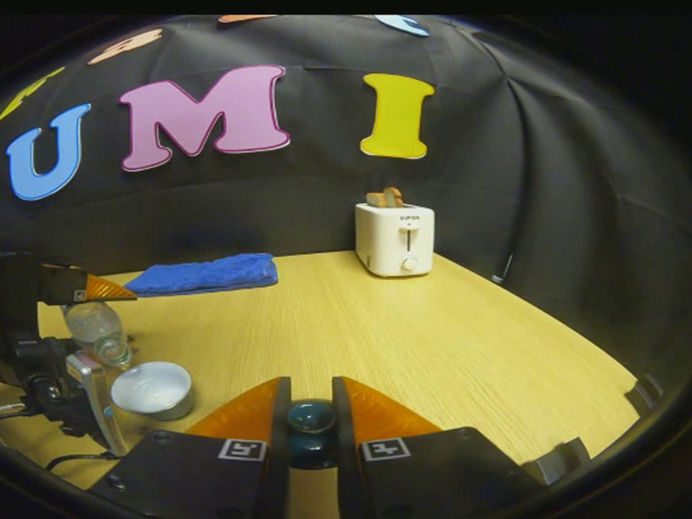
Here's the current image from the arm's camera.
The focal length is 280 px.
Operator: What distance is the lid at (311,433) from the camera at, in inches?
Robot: 3.5 inches
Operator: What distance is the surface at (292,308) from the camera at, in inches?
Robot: 17.2 inches
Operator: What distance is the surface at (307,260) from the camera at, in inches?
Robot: 27.0 inches
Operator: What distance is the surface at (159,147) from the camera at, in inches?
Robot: 18.3 inches
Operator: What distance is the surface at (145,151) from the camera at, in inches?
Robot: 17.9 inches
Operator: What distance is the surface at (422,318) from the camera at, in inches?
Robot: 15.4 inches
